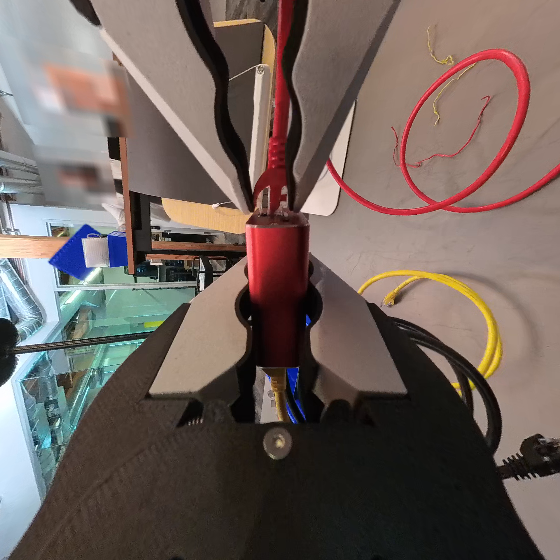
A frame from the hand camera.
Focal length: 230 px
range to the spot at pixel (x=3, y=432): 246 centimeters
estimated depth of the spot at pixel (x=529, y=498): 24 centimeters
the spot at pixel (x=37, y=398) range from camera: 348 centimeters
